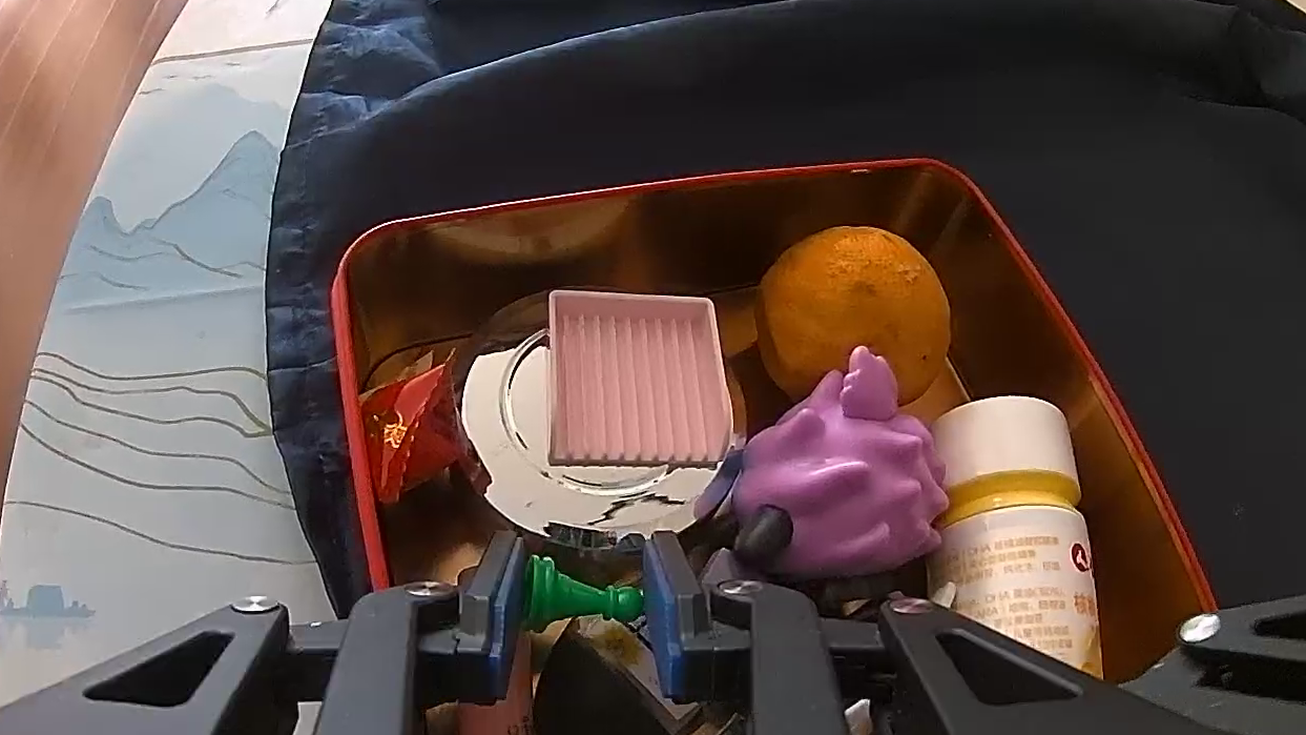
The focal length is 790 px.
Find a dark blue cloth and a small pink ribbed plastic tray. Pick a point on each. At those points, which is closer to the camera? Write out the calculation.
Dark blue cloth: at (1188, 158), depth ≈ 34.8 cm
Small pink ribbed plastic tray: at (640, 390), depth ≈ 18.5 cm
Compare the depths: 18.5 < 34.8
Answer: small pink ribbed plastic tray
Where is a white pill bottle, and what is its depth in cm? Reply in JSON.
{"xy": [1013, 552], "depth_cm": 16.0}
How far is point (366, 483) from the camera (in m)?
0.146
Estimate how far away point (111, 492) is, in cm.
19.8
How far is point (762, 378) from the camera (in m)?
0.225
